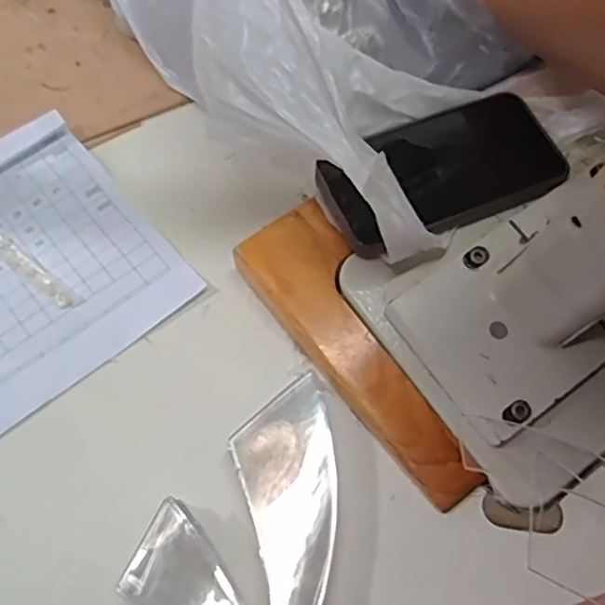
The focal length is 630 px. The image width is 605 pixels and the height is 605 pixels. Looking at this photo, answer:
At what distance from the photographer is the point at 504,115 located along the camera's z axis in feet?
1.402

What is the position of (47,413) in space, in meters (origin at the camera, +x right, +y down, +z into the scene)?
(-0.146, 0.064, 0.361)

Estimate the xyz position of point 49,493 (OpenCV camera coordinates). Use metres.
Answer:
(-0.139, 0.105, 0.347)

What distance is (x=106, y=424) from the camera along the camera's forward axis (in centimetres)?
36.2

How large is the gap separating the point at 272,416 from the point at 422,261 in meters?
0.129

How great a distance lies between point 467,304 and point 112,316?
0.217m

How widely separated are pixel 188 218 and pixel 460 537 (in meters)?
0.262

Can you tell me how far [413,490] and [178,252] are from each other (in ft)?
0.686

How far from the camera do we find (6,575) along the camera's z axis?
33.0 cm

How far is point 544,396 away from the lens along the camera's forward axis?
13.98 inches

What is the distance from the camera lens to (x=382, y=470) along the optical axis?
1.144 ft

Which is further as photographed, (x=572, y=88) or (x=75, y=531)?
(x=572, y=88)

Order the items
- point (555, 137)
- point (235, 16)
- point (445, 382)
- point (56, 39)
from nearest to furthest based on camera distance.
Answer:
point (235, 16), point (445, 382), point (555, 137), point (56, 39)

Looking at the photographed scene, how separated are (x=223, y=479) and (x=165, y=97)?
11.36 inches

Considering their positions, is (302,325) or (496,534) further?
(302,325)

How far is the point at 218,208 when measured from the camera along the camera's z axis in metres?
0.433

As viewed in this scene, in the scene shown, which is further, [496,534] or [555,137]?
[555,137]

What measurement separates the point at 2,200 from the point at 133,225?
0.092 metres

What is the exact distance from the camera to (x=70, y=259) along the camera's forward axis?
16.18 inches

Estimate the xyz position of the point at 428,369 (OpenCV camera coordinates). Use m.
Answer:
(0.072, 0.038, 0.361)

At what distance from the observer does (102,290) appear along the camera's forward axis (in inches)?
15.76

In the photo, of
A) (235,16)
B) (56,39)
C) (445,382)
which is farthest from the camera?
(56,39)

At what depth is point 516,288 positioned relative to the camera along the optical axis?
0.361 meters
